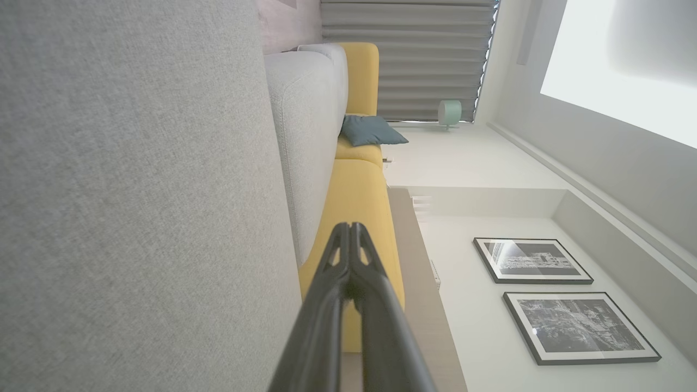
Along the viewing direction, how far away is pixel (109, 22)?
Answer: Maybe 12.8 centimeters.
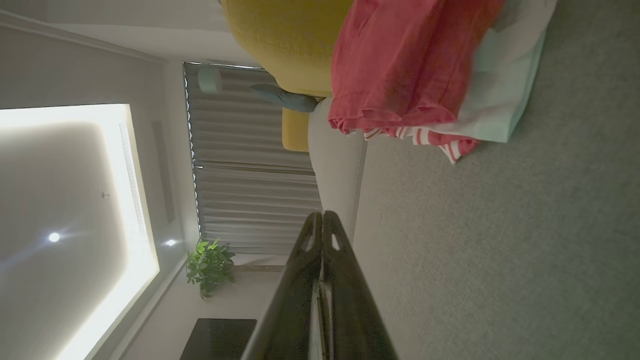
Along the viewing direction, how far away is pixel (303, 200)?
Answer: Maybe 408.3 centimeters.
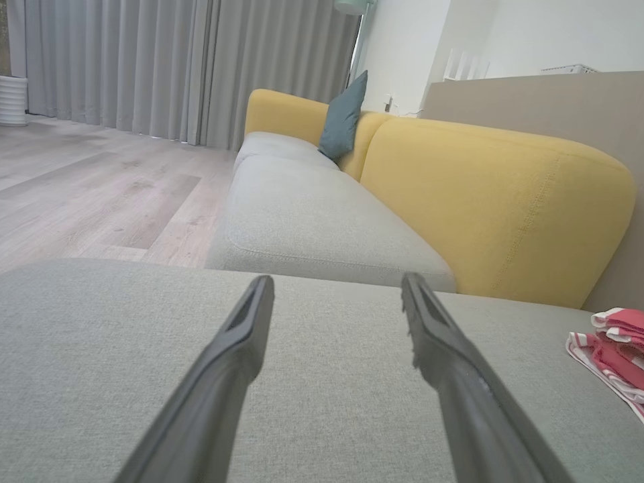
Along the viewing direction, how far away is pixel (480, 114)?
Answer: Maybe 135.1 centimeters.
